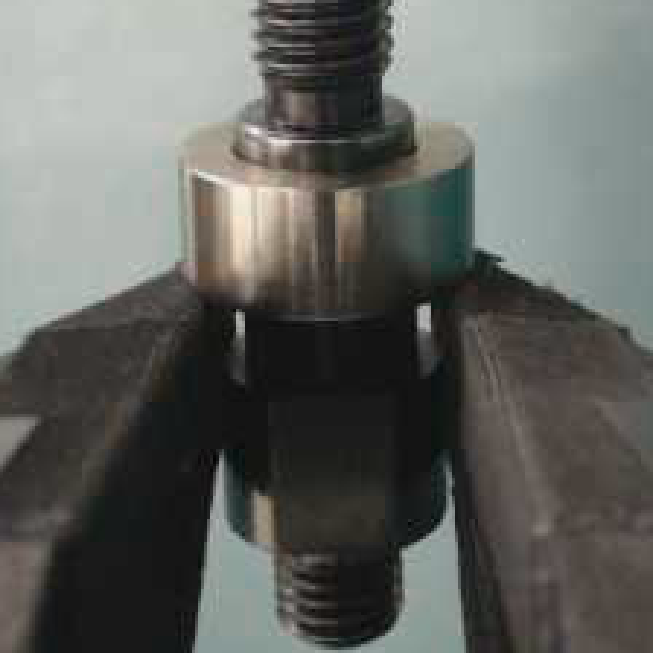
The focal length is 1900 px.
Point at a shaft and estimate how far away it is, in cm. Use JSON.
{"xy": [322, 13], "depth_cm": 14.5}
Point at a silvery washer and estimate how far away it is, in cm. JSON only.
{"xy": [327, 211], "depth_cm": 14.5}
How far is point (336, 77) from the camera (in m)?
0.147
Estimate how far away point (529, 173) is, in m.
0.275
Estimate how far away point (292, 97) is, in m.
0.148
